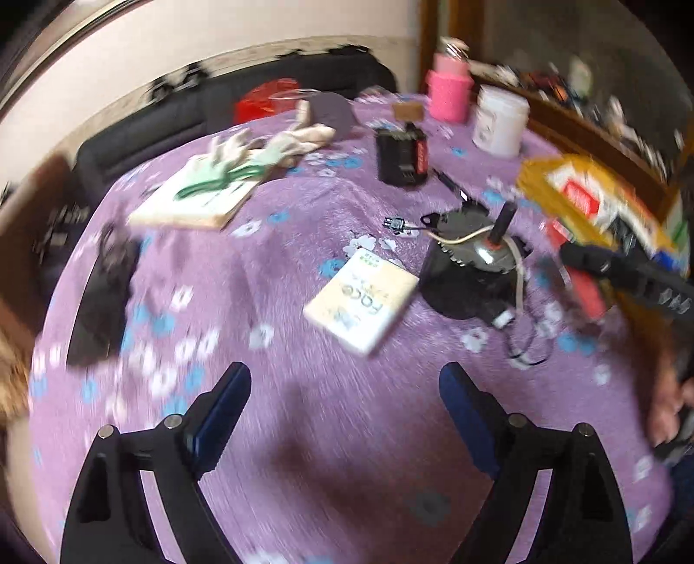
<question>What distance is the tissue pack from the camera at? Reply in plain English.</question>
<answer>Around 16.4 centimeters.</answer>
